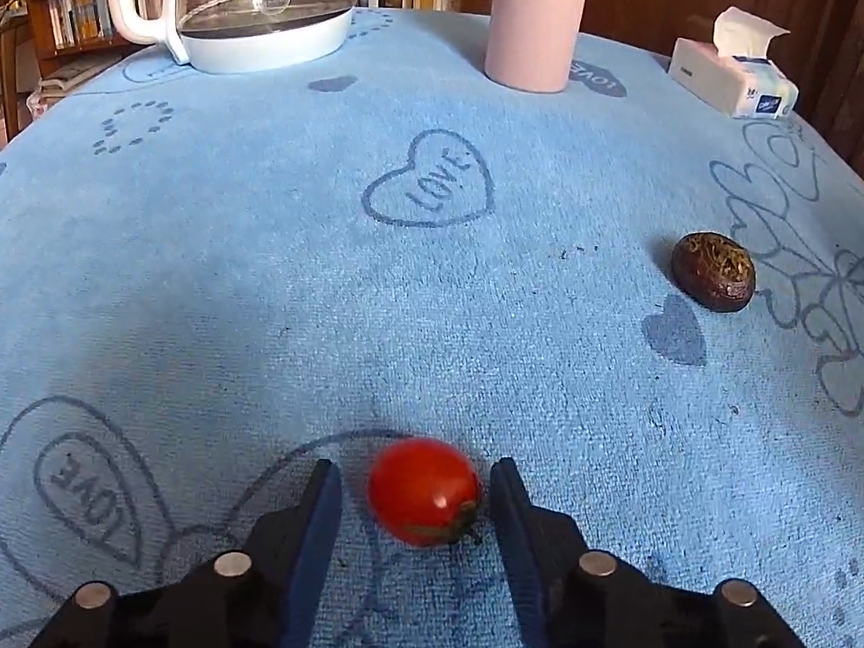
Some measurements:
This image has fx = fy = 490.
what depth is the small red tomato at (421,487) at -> Estimated at 0.107 meters.
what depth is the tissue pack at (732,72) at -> Estimated at 0.313 meters.
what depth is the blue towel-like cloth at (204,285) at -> Estimated at 0.164 meters.
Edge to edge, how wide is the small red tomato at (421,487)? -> Just about 0.026 meters.
